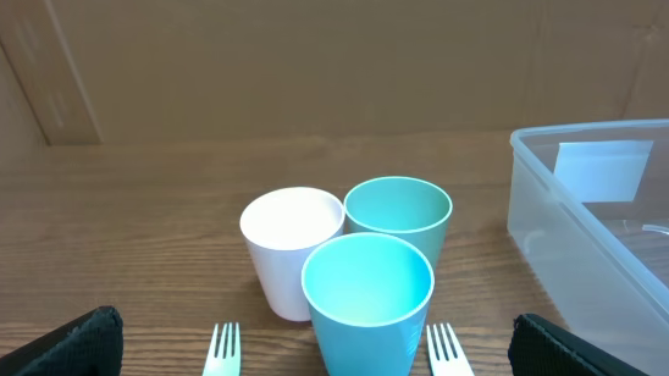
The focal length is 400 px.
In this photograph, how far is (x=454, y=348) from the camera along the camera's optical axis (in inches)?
10.91

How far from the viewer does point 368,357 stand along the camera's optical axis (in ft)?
0.704

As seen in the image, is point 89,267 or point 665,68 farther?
point 665,68

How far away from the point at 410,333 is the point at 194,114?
0.512 m

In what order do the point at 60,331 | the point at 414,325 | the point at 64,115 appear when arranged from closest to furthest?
the point at 60,331 < the point at 414,325 < the point at 64,115

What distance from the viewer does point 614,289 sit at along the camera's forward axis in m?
0.228

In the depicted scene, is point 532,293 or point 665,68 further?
point 665,68

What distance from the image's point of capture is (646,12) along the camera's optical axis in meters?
0.517

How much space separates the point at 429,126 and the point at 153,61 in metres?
0.421

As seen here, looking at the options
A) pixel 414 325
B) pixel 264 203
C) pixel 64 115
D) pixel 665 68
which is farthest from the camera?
pixel 64 115

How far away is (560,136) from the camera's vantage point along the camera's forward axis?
1.142ft

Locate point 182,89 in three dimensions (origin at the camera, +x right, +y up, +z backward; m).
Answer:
(-0.230, 0.149, -0.591)

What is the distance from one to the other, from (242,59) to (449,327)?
1.477ft

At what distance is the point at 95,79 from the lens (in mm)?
586

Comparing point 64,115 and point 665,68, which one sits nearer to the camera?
point 665,68

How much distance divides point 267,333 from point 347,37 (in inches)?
15.98

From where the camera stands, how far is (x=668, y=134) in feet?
1.155

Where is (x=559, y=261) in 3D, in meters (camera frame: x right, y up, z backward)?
(0.163, -0.053, -0.291)

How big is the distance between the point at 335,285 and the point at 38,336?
0.246 meters

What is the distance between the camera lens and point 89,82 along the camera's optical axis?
1.933 feet

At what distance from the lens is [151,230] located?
42.4 cm

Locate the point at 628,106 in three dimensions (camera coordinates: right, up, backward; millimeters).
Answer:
(423, 117, -582)

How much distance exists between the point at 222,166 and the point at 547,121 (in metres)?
0.480
